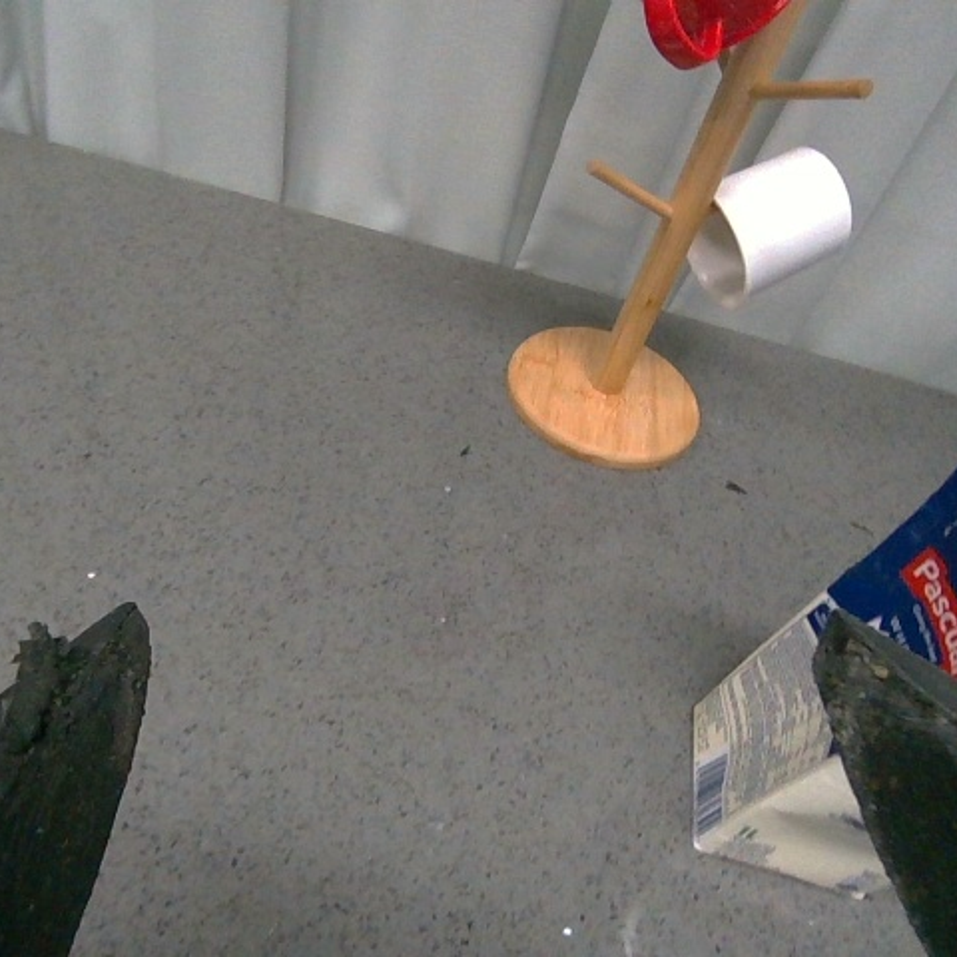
What distance separates the milk at column 800, row 748 from the camera? Answer in m. Just the number.
0.293
Which direction along the image's vertical axis must the gripper shift to point at the milk at column 800, row 748?
down
left or right to line up w/ the milk at column 800, row 748?
right
